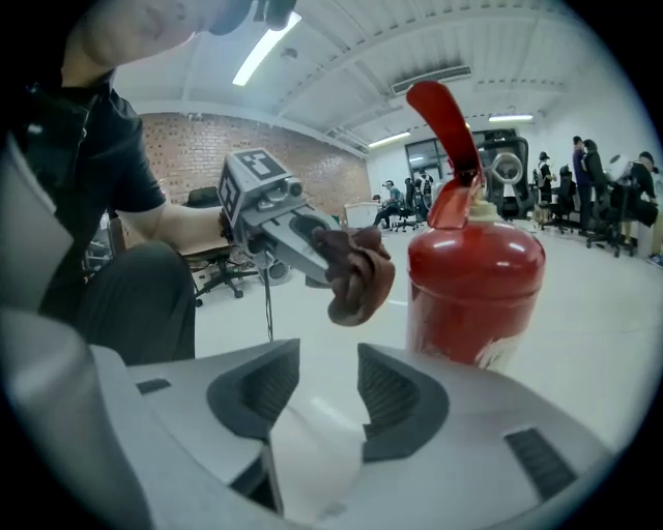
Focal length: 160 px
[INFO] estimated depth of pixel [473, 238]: 82 millimetres
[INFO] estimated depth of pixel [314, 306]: 833 millimetres
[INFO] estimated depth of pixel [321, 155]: 3237 millimetres
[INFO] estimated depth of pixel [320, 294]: 975 millimetres
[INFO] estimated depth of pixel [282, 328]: 680 millimetres
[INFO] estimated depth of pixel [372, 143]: 3759 millimetres
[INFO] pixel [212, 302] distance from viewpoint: 1090 millimetres
